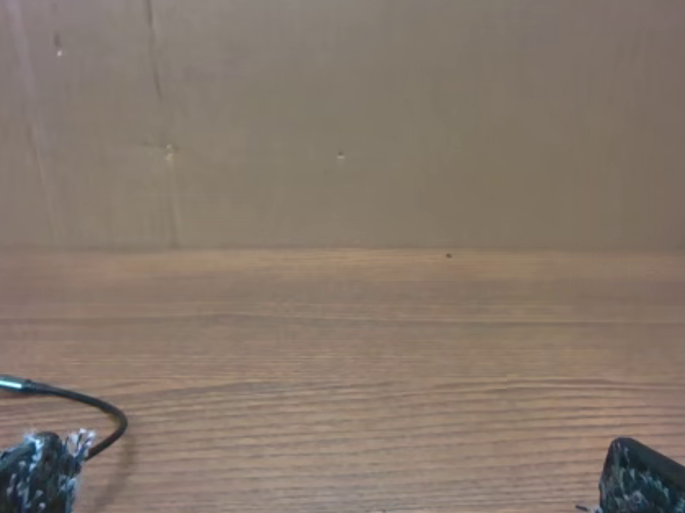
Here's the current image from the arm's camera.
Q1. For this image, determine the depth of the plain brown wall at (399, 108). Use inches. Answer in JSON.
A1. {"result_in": 22.6}

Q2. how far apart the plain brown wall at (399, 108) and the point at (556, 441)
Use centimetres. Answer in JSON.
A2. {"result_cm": 37.2}

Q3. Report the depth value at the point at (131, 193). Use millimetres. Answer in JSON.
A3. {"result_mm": 612}

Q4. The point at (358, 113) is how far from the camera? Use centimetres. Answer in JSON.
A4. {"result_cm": 57.7}

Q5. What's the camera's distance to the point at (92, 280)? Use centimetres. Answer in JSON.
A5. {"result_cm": 55.9}

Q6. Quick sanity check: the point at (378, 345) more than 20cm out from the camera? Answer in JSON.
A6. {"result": true}

